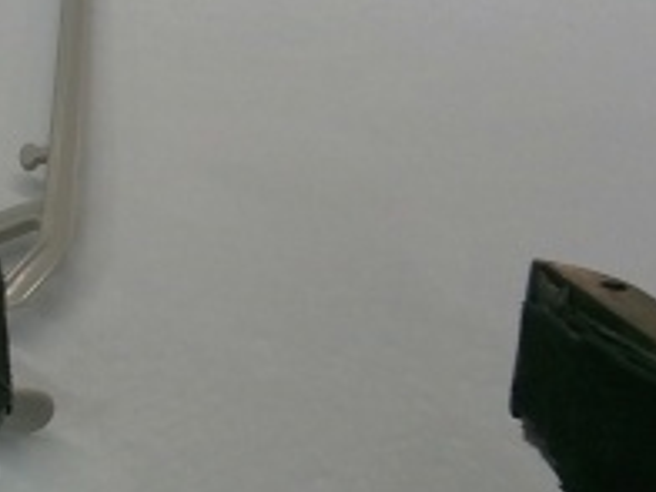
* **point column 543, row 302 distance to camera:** 9.8 cm.
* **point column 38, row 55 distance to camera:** 27.8 cm.
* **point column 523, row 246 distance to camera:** 23.1 cm.
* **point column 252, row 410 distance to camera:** 19.5 cm.
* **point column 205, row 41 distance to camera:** 28.4 cm.
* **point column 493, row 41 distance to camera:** 28.7 cm.
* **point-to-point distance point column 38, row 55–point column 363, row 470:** 20.4 cm.
